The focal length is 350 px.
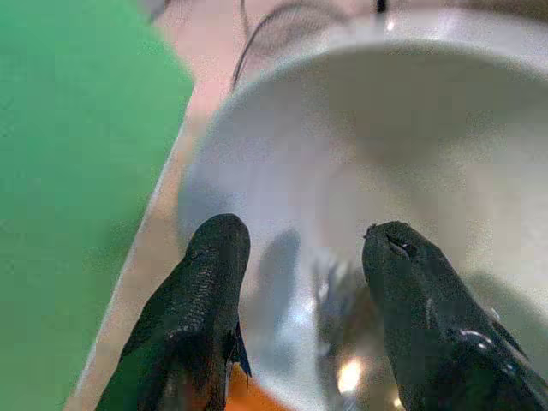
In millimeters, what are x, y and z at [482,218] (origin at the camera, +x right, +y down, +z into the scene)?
(79, 5, 134)

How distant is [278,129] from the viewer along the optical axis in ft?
0.471

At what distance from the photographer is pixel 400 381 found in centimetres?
7.5

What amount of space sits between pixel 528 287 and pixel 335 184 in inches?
3.40

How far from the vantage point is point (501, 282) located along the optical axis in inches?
4.89

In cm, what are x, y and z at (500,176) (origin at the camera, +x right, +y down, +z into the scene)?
(7.9, -1.0, 12.3)

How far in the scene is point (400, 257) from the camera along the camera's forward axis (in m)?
0.081

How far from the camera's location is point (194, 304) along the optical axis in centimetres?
6.4

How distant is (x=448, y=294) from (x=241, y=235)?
52 millimetres

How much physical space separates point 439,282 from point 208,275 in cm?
4.6

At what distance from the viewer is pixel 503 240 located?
0.416ft

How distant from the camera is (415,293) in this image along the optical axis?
0.070 meters

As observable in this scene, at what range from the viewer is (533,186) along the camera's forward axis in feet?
0.378

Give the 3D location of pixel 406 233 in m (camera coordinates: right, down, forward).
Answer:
(0.032, 0.007, 0.088)

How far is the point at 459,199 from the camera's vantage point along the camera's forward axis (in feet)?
0.455

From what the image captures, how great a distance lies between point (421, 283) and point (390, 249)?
1.7 centimetres
